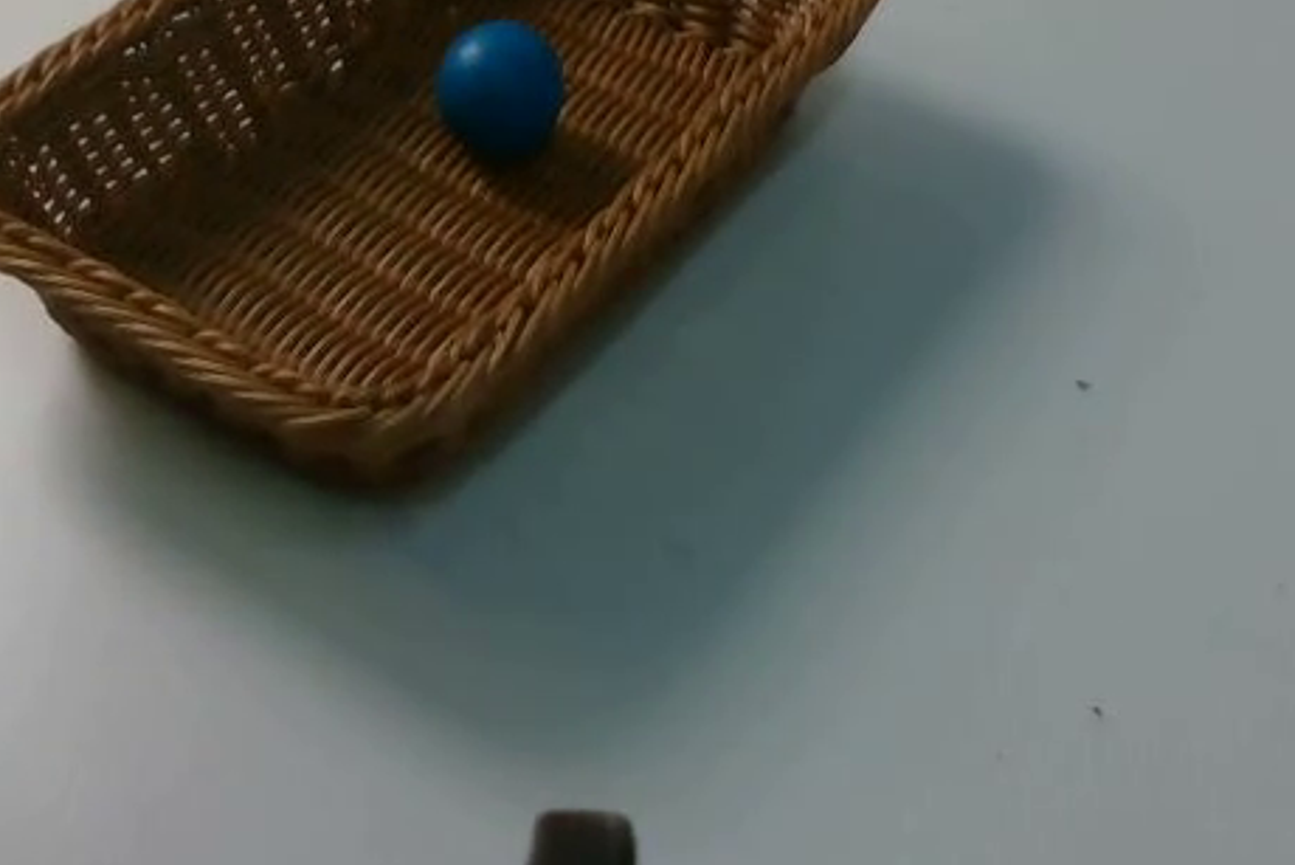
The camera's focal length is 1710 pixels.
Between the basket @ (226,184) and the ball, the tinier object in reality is the ball.
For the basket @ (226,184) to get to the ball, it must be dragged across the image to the right.
